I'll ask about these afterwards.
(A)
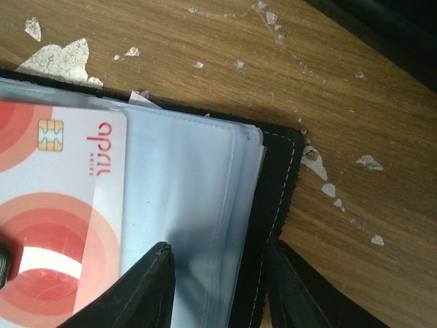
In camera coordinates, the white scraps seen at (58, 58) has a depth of 111 millimetres.
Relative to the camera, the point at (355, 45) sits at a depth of 90 millimetres.
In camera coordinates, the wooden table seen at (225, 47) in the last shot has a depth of 98 millimetres.
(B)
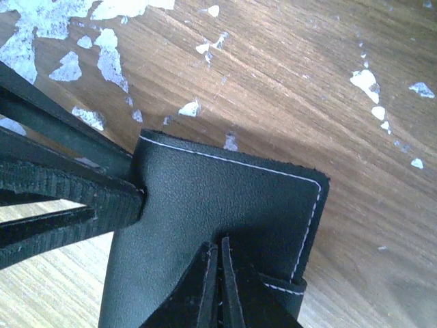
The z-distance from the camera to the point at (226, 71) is 111 millimetres.
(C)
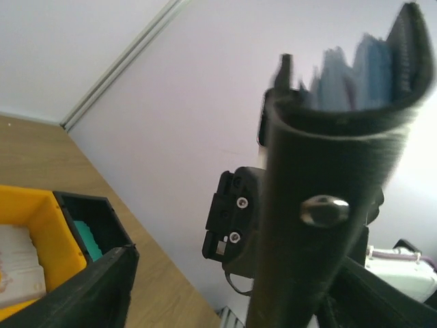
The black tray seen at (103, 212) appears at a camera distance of 529 millimetres.
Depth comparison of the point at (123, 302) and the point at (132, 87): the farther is the point at (132, 87).
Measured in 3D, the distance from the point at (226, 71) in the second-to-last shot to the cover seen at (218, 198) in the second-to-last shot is 54 millimetres.
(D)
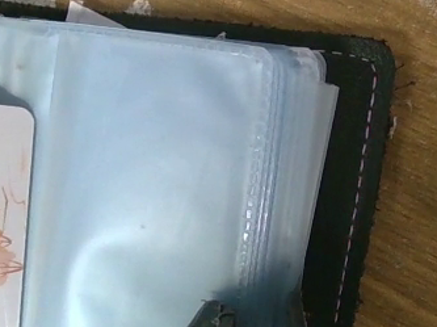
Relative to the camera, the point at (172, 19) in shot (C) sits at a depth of 766 millimetres.
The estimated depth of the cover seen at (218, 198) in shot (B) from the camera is 94 millimetres.
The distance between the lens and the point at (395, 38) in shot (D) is 92 millimetres.
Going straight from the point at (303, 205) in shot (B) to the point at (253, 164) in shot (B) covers 21 millimetres.
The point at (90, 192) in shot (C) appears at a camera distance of 655 millimetres.
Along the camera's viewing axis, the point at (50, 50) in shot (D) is 99 millimetres out.
